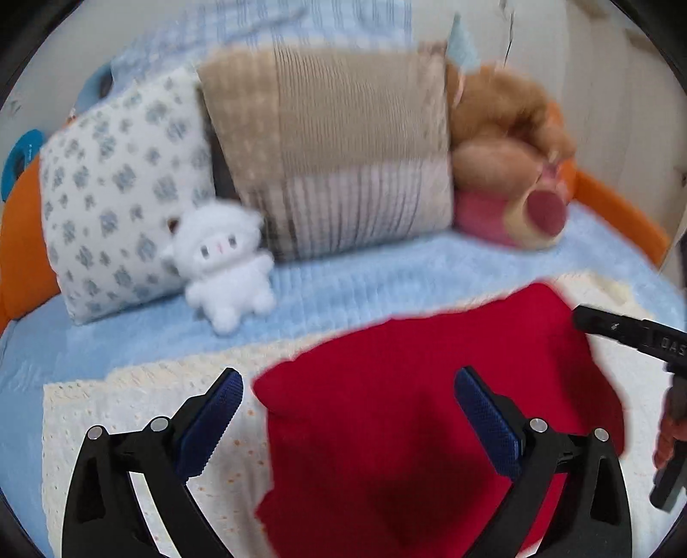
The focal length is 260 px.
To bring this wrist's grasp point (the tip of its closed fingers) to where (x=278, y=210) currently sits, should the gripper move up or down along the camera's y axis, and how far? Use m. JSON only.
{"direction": "up", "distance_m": 0.143}

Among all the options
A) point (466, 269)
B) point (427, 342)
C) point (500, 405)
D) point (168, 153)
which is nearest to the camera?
point (500, 405)

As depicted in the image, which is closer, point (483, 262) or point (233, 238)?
point (233, 238)

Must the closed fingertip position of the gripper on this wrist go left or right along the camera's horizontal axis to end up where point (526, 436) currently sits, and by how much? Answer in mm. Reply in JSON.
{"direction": "right", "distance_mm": 57}

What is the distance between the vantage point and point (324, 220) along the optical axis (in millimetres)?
336

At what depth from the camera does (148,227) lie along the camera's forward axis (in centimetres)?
26.9

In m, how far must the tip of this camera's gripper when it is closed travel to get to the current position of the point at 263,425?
0.148

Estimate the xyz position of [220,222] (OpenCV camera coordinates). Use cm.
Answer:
(-15.4, -9.0, 28.7)

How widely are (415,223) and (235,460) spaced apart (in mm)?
394

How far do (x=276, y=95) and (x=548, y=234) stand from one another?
52.2cm

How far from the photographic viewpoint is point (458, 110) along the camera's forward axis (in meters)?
0.319

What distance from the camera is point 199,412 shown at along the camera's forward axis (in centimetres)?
7.1

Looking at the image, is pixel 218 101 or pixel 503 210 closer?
pixel 218 101

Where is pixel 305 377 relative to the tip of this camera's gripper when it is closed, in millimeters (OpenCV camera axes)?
(-30, 27, 57)

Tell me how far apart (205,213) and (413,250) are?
315 millimetres

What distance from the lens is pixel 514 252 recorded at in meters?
0.427

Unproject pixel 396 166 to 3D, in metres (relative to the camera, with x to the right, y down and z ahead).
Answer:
(0.066, -0.170, 0.313)

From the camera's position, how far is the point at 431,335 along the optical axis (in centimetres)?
20.2

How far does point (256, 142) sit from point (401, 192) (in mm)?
203

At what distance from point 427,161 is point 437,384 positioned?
0.303 m

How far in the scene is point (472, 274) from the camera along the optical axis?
377 mm

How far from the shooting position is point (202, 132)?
0.273 meters

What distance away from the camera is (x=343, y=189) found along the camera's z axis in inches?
12.29

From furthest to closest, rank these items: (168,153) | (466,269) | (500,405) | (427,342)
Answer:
(466,269) > (168,153) > (427,342) > (500,405)

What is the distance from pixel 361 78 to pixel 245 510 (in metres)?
0.474

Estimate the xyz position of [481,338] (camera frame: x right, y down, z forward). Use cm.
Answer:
(11.0, 3.6, 19.2)

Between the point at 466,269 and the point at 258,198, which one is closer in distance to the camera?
the point at 258,198
